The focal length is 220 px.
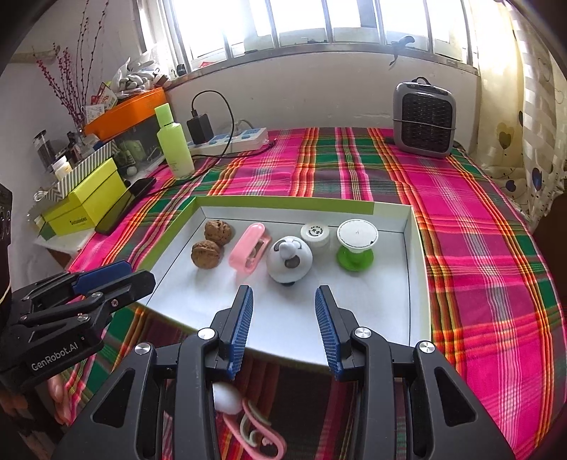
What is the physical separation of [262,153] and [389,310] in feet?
1.163

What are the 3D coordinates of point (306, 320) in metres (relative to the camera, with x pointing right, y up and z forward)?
(0.018, -0.063, 0.157)

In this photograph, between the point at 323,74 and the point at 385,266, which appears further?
the point at 323,74

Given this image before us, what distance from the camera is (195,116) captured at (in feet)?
1.392

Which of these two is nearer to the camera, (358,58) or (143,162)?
(358,58)

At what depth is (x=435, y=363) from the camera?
54mm

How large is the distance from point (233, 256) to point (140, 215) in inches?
9.81

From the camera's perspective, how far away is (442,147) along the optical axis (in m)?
0.280

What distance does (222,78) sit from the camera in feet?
1.575

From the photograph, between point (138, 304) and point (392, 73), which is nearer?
point (138, 304)

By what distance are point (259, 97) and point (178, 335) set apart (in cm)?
58.9

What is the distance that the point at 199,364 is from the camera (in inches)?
2.38

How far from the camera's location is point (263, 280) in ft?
0.620

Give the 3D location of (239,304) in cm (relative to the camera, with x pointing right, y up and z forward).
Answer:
(-2.0, -3.2, 9.9)

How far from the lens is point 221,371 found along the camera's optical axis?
2.54 inches

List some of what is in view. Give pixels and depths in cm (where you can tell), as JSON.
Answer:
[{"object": "barred window", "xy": [319, 21]}, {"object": "plaid cloth", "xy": [478, 219]}, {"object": "power strip", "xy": [241, 138], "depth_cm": 42.0}, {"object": "small heater", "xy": [423, 118], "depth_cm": 26.6}]

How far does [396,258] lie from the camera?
179mm

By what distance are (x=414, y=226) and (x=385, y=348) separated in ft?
0.429
